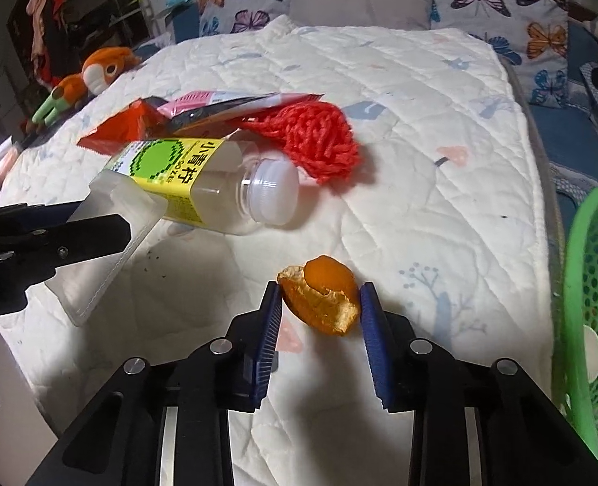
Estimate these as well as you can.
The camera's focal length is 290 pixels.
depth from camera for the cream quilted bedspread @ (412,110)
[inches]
9.5 in

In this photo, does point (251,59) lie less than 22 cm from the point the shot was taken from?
no

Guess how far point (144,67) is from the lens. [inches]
20.5 in

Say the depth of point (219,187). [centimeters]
16.6 cm

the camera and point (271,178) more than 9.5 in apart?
no

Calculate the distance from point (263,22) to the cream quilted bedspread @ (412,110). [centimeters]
112.6 cm

